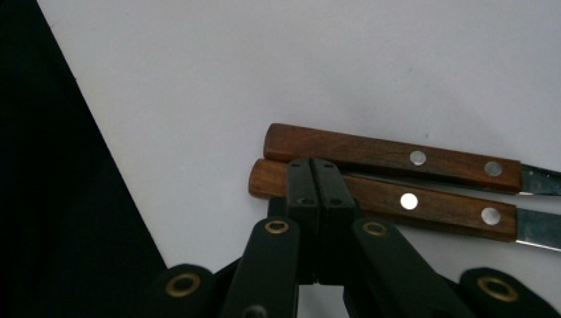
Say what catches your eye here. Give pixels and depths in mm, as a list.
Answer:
- counter [265,68]: 149 mm

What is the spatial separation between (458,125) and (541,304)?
0.299 ft

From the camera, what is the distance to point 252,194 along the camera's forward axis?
11.1 cm

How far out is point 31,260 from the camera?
0.135 m

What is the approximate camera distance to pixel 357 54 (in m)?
0.144

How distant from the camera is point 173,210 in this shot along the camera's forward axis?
126 millimetres

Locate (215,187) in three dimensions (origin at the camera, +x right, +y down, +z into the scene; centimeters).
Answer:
(-2.9, 1.3, 12.8)

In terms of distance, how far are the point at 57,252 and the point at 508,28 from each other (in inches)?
9.48

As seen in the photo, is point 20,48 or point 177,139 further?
point 20,48

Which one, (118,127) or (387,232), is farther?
(118,127)

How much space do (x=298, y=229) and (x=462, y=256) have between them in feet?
0.251

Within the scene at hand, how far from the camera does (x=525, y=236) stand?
9.9cm

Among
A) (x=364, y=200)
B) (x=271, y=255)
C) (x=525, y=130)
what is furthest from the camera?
(x=525, y=130)

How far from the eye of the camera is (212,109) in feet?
0.471

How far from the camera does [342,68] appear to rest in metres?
0.143

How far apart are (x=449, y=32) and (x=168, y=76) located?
0.146 meters

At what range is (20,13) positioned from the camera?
19.7 cm

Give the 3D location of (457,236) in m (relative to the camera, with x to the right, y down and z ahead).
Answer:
(0.067, 0.029, 0.108)
